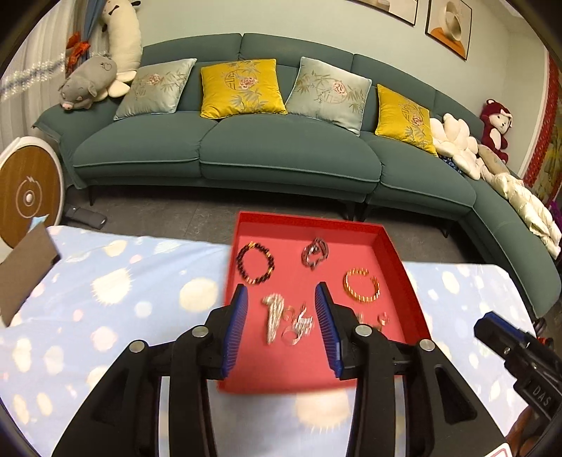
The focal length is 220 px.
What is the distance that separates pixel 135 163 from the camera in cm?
67.9

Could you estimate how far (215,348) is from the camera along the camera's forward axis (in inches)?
2.80

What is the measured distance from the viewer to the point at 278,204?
3.568 ft

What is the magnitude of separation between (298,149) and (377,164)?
1.081 ft

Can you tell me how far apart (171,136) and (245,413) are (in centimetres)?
86.9

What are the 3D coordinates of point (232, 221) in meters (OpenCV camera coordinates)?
(-0.223, -0.066, 0.953)

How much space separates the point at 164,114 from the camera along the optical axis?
845mm

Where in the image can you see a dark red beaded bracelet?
(255, 262)

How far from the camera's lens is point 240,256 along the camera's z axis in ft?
1.015

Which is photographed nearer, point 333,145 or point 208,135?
point 208,135

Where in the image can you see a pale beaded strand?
(273, 316)

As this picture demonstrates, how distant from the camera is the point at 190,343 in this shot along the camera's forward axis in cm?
6.8

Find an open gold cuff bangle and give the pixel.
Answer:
[362, 285]

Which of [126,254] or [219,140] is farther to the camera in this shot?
[219,140]

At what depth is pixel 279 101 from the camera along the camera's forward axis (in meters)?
0.959

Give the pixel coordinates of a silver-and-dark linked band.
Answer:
(315, 252)

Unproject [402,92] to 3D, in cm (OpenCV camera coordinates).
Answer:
(80.9, -96.8, 106.3)

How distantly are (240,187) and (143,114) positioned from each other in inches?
28.44

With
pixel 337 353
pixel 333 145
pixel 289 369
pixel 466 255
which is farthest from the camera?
pixel 466 255

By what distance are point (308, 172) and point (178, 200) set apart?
66.9 cm

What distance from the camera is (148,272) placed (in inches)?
10.41

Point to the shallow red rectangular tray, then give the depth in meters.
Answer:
(389, 261), 0.314 meters
